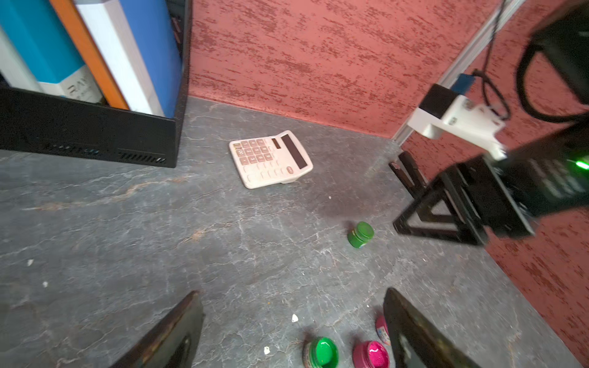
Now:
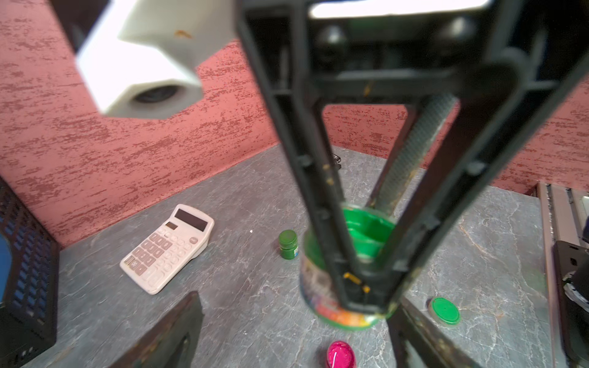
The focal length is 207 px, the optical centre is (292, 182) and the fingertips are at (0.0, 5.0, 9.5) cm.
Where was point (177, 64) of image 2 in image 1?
out of view
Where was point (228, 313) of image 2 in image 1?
[295, 247]
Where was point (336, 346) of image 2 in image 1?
[374, 345]
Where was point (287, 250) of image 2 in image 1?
[358, 238]
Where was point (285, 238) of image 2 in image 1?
[363, 229]
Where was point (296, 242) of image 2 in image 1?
[369, 239]
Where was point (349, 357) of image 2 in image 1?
[382, 360]
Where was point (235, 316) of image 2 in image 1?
[299, 254]
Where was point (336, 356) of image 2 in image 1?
[372, 352]
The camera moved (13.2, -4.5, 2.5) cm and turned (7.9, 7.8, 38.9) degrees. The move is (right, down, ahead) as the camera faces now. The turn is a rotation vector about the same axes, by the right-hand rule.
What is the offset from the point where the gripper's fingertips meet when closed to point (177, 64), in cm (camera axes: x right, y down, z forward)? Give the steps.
Match in image 1: out of view, so can't triangulate
Depth by eye ~ 7.7 cm
Right of the camera ~ -4.3 cm
Down from the camera ~ -4.1 cm
From the fingertips = (right, down, depth) - fingertips = (-4.3, -4.1, 7.7) - (0.0, 5.0, 9.5) = (-4.3, -9.1, -1.8) cm
Between the fingers? no
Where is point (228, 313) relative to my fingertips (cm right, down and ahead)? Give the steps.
Match in image 1: (295, 247)
Lens distortion: small
Corrected for the turn = (295, 247) rotated by (-7.9, -7.8, -38.9) degrees = (320, 269)
Disparity in x = 320 - 228 = 92 px
Pixels from centre = 320 - 292 = 28 px
Depth = (focal length * move right - pixels from centre * move ahead) / disparity = (207 * 13.2 - 28 * 2.5) / 92 = (2732.4 - 70) / 92 = 2662.4 / 92 = 28.9 cm
Right of the camera ~ -8.9 cm
Down from the camera ~ 17.1 cm
From the fingertips = (right, down, depth) - fingertips = (-8.9, 17.1, 28.9) - (0.0, 5.0, 9.5) = (-8.9, 12.1, 19.4) cm
Between the fingers? no
